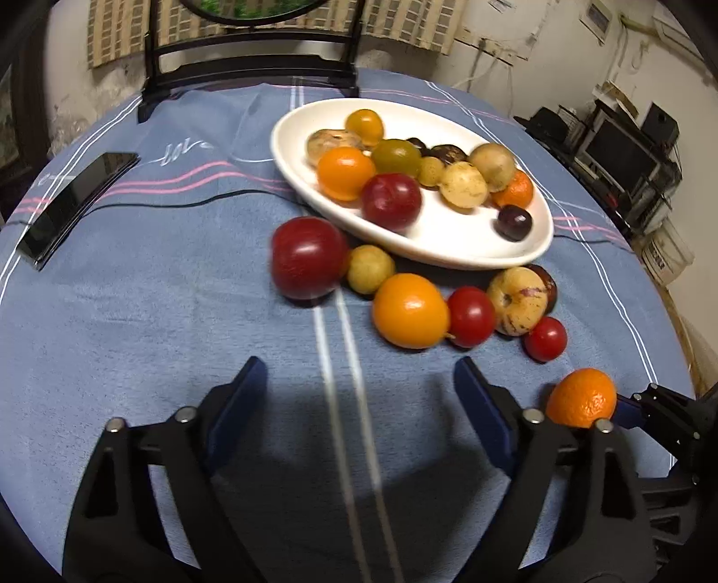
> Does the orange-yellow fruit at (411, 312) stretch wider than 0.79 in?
Yes.
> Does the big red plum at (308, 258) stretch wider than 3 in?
No.
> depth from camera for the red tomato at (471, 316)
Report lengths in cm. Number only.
12.8
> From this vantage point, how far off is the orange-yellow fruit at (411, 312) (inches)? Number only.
4.7
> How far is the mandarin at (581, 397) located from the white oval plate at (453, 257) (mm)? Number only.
102
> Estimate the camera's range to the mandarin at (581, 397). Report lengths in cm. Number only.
9.4
